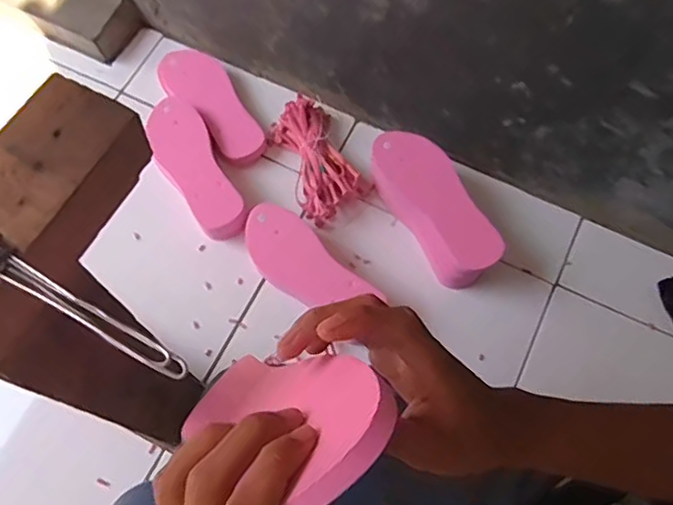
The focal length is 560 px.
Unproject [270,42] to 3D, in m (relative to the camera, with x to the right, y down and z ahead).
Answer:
(-0.103, -0.327, 0.885)

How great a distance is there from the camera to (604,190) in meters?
0.812

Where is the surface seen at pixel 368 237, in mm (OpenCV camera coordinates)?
(49, -23, 875)

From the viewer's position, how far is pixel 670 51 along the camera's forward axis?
60.5cm

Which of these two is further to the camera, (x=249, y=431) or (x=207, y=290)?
(x=207, y=290)

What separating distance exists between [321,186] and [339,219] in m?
0.064

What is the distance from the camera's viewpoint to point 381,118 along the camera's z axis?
92.0 centimetres

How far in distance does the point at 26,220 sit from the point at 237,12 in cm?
70.5

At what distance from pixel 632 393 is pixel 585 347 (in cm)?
8.9

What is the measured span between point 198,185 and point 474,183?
42.5 cm

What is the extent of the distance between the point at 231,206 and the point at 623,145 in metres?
0.539

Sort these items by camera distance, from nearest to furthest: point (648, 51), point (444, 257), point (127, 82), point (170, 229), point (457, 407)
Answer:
point (457, 407) → point (648, 51) → point (444, 257) → point (170, 229) → point (127, 82)

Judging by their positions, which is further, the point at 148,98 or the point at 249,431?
the point at 148,98

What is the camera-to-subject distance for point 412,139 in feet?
2.694

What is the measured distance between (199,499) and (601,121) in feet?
2.221

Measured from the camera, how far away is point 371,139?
94.2 centimetres

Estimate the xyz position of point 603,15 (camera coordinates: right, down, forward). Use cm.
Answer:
(28.1, -25.0, 60.6)

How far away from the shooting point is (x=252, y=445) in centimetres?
24.2

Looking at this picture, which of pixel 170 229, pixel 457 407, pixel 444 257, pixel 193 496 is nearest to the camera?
pixel 193 496

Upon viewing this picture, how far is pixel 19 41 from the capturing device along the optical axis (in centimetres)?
103.6

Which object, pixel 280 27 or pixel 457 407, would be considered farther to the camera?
pixel 280 27

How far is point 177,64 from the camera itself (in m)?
0.960

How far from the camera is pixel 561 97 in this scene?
715 mm
